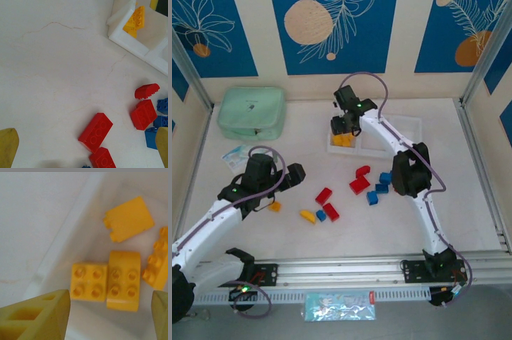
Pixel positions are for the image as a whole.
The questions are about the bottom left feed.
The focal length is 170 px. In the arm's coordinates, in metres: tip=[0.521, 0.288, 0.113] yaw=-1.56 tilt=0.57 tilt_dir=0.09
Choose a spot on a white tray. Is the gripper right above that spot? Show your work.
White tray: pixel (74, 218)
Spot straight below the gripper: (114, 280)
Offset right in the picture ≈ -0.026 m
Offset up in the picture ≈ 0.049 m
Picture right, in the arm's axes = (cos(yaw), sin(yaw)) = (cos(-1.56), sin(-1.56)) = (0.011, -1.000)
Picture up, in the arm's axes = (-sin(yaw), cos(yaw)) = (1.000, 0.011)
Move = offset right · picture right + offset up · picture up = -0.026 · (0.011, -1.000) + 0.049 · (1.000, 0.011) = (0.049, 0.027) m
Goal = tip + move = (0.521, 0.288) + (0.049, 0.027) = (0.570, 0.315) m
Distance to move = √(0.049² + 0.027²) = 0.056 m
Lined up (within 0.02 m)? 0.056 ≥ 0.02, so no
